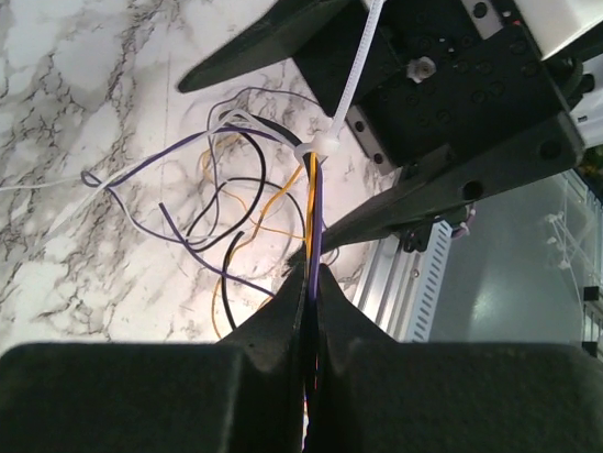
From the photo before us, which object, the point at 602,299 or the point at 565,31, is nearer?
the point at 565,31

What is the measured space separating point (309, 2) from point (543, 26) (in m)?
0.092

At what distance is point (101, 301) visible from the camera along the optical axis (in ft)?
1.095

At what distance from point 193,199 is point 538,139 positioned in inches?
11.80

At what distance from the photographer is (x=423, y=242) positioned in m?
0.546

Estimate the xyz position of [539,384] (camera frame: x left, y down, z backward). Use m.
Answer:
(-0.018, 0.012, -0.031)

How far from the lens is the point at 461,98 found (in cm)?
18.6

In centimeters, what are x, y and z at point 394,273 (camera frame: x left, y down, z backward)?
(-11.3, 5.6, -51.8)

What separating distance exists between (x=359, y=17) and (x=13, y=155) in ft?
0.899

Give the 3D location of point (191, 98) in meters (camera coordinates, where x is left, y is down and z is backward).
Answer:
(0.105, -0.123, -0.412)

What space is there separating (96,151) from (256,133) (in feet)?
0.490

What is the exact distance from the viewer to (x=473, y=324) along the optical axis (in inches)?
23.03

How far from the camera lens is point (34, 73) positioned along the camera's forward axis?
0.340 meters

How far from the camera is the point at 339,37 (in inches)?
8.09

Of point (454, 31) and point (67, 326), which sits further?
point (67, 326)

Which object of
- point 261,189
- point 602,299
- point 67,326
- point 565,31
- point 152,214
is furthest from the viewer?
point 602,299

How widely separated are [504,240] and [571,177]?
342mm

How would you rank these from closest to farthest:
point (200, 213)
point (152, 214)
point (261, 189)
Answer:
1. point (152, 214)
2. point (200, 213)
3. point (261, 189)

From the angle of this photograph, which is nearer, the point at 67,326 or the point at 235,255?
the point at 67,326

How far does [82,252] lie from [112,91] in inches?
5.55

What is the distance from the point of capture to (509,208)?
701mm

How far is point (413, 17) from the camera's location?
0.187 metres

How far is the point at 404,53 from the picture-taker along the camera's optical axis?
195mm
